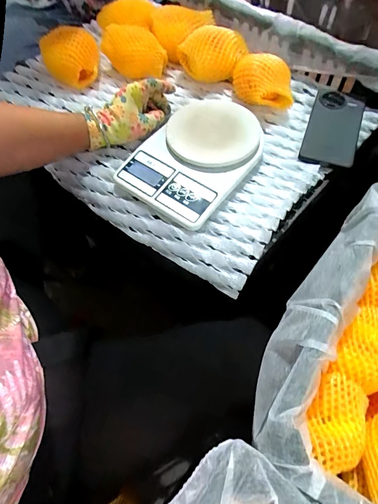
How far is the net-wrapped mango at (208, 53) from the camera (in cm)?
52.7
